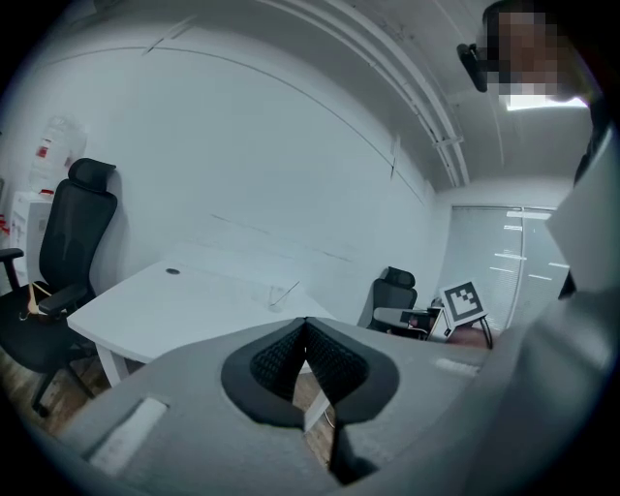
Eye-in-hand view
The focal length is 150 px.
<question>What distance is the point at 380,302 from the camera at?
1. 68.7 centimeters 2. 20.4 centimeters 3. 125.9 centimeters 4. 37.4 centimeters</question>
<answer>3</answer>
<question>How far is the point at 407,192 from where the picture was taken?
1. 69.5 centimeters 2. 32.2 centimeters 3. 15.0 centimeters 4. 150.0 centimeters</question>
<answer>4</answer>
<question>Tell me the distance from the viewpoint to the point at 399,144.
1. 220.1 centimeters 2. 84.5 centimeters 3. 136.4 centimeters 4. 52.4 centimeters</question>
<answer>3</answer>
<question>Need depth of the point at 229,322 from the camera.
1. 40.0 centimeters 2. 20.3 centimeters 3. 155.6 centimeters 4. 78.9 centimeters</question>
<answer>1</answer>
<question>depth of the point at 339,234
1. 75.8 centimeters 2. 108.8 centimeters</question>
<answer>2</answer>
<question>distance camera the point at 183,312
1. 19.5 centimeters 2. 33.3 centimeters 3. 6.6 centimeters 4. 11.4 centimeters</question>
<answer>2</answer>
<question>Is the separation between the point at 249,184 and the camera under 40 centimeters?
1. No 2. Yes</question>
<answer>1</answer>
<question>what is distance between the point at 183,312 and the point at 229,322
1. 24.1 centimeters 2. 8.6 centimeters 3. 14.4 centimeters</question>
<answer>3</answer>
